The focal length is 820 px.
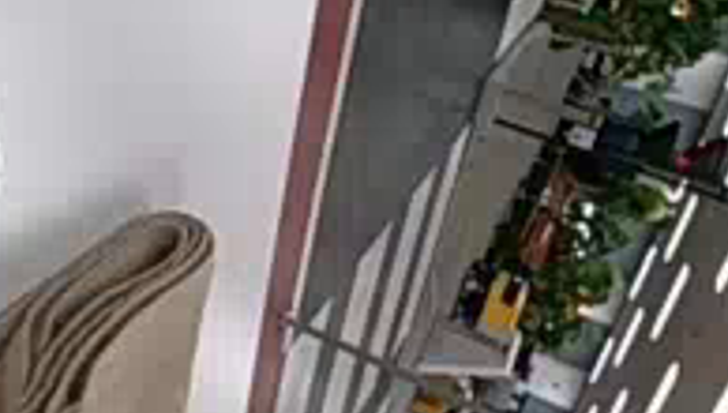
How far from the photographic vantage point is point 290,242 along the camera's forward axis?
3511mm

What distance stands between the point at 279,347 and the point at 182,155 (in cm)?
348.2

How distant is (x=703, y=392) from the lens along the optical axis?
8.172 m

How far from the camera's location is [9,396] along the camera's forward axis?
1.035 ft

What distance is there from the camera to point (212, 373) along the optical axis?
2.099 ft

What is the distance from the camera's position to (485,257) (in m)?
11.107

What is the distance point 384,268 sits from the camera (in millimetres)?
5620

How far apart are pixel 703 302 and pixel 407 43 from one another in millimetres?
6902

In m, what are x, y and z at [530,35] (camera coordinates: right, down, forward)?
(1.555, -1.625, 7.885)

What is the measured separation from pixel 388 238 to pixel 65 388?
5.071 meters

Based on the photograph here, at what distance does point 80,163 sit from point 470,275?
9.914 m

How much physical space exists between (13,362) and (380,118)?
153.15 inches

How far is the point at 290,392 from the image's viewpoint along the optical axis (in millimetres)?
4380

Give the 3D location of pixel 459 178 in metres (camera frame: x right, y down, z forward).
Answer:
(0.794, -0.247, 7.130)

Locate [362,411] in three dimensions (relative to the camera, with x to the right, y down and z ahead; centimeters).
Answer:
(-3.8, 166.8, 677.1)

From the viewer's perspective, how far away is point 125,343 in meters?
0.352

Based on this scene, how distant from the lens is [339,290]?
4.646 metres

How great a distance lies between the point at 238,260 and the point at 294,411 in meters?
4.161
